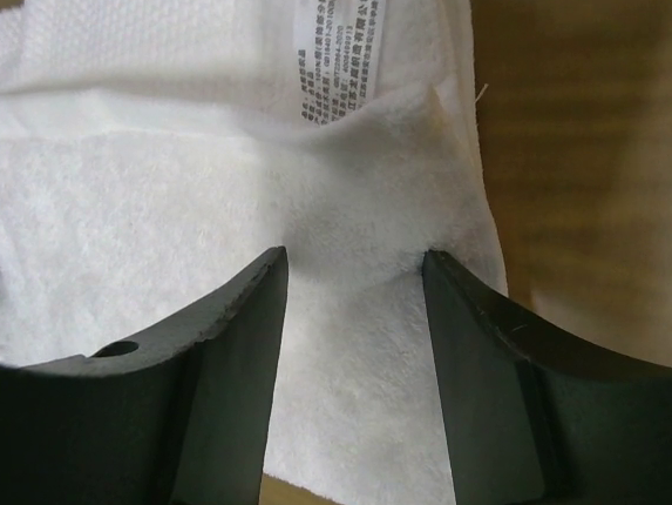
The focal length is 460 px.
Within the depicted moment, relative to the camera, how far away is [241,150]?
17.4cm

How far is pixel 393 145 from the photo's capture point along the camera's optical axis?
0.140 metres

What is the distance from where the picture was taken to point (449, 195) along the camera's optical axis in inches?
5.45

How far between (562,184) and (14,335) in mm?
314

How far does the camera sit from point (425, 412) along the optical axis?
0.506 ft

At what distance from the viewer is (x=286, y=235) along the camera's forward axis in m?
0.168

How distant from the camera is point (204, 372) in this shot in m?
0.079

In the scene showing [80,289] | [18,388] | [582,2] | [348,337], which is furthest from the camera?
[80,289]

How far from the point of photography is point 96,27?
0.196 meters

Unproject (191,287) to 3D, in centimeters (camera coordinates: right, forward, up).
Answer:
(-6.3, 20.0, -1.5)

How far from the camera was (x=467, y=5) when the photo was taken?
0.417 ft

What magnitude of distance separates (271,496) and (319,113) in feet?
0.659

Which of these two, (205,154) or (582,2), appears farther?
(205,154)

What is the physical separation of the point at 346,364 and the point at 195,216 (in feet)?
0.290

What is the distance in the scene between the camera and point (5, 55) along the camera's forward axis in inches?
9.23

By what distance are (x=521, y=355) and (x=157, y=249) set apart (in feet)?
0.578

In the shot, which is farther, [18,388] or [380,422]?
[380,422]

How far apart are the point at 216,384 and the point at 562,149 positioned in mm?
111

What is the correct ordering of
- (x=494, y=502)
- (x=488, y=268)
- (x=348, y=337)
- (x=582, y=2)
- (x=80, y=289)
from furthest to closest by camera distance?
(x=80, y=289) → (x=348, y=337) → (x=488, y=268) → (x=582, y=2) → (x=494, y=502)

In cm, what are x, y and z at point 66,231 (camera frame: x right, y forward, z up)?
(-14.1, 23.9, 1.1)

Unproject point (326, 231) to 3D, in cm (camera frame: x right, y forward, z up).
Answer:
(-0.4, 15.6, 0.7)

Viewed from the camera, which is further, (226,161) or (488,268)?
(226,161)
